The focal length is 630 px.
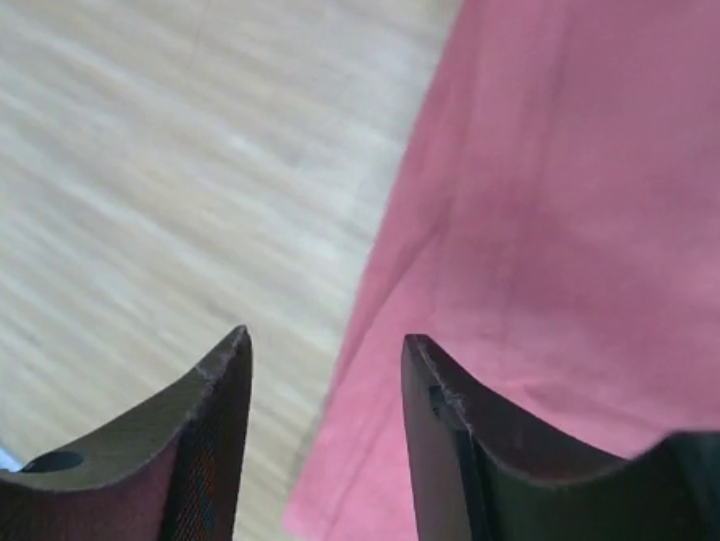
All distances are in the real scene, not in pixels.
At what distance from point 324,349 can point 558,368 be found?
0.262 feet

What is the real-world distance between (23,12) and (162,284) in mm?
120

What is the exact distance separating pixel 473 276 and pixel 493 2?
7.8cm

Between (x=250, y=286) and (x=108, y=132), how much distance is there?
0.08 m

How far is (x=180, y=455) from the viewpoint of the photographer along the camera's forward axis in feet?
0.26

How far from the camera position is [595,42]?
0.534ft

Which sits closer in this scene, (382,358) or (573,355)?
(573,355)

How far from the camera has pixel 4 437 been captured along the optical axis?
1.079ft

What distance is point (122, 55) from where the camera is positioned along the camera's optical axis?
228 millimetres

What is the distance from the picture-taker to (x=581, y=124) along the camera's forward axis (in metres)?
0.17

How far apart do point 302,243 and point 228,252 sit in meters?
0.03

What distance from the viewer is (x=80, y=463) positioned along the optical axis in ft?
0.25

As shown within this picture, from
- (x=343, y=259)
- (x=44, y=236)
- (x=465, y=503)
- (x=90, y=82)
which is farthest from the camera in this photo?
(x=44, y=236)

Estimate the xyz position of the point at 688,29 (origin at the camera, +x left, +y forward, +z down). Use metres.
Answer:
(-0.080, 0.154, -0.058)

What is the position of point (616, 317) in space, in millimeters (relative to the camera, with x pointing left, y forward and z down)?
(-72, 179, 13)

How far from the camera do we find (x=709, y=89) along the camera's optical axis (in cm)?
15.5

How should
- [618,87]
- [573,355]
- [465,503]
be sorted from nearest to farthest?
[465,503]
[618,87]
[573,355]

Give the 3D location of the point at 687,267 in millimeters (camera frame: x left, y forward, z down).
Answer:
(-87, 168, -1)

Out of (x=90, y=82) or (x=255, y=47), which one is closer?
(x=255, y=47)

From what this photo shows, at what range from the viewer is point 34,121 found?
256 mm

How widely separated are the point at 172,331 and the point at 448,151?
136 mm

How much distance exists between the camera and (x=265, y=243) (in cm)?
22.3
